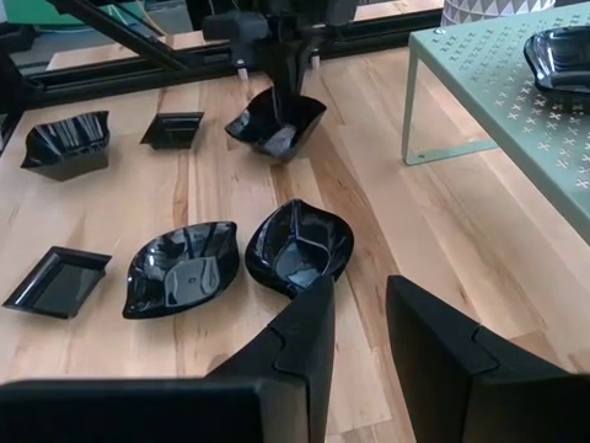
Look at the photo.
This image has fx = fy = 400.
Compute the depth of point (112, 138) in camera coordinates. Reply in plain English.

The distance from the camera to point (112, 138) comes out to 514 mm.

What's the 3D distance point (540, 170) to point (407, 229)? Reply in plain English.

A straight line from point (540, 170) to point (407, 229) would be 162 mm long.

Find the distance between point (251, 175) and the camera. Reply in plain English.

Point (251, 175) sits 435 mm from the camera.

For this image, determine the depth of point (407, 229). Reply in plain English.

The z-distance from the camera to point (407, 229) is 357 mm.

